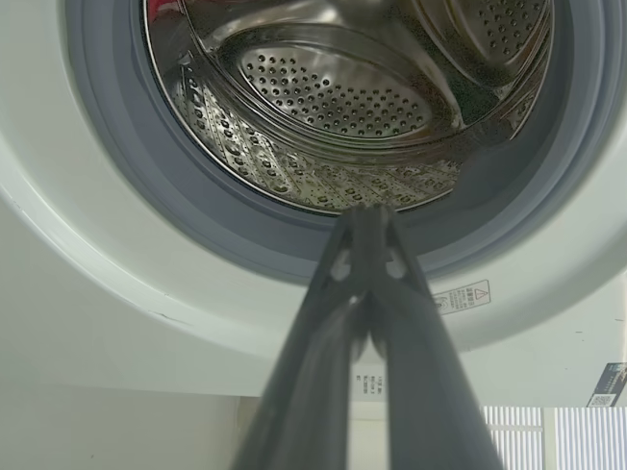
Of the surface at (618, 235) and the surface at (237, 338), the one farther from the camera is the surface at (237, 338).
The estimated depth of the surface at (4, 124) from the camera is 352 mm.
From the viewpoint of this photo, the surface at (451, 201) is 390 mm away.
